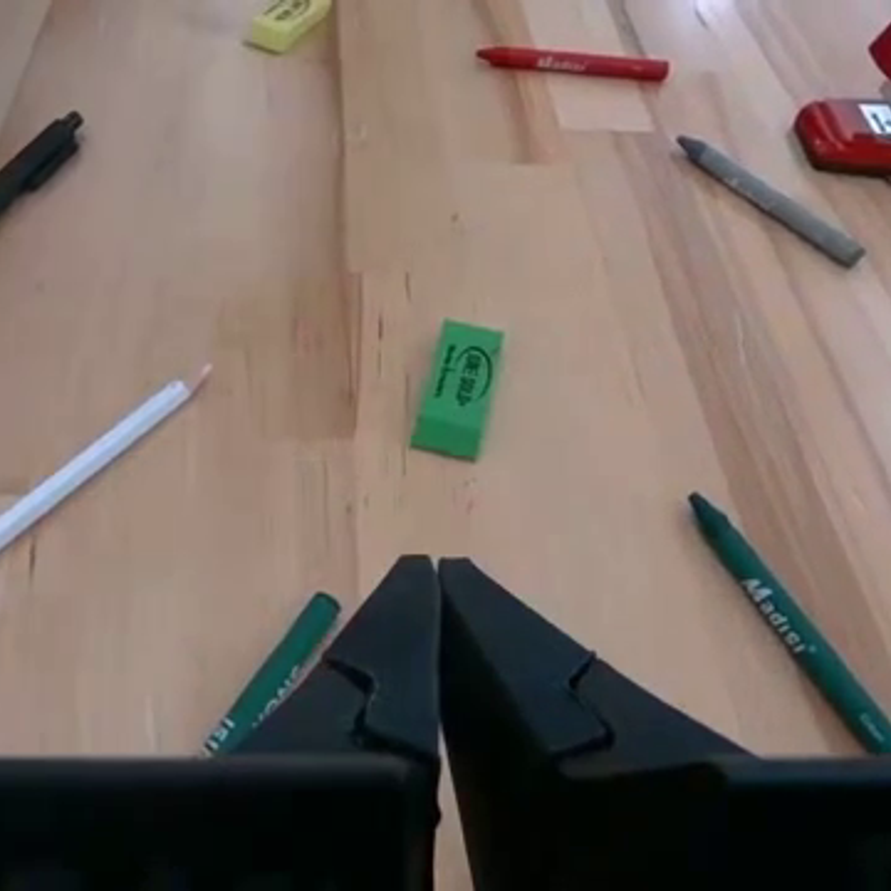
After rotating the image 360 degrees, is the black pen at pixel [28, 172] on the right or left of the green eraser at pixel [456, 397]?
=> left
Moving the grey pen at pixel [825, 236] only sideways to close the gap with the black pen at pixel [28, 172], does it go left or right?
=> left
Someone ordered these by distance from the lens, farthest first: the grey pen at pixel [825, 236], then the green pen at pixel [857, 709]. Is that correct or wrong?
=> correct
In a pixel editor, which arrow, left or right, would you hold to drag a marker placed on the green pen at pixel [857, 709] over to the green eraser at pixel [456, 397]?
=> left
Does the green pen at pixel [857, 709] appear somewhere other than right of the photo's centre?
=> no
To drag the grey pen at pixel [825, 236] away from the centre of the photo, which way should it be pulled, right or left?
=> right
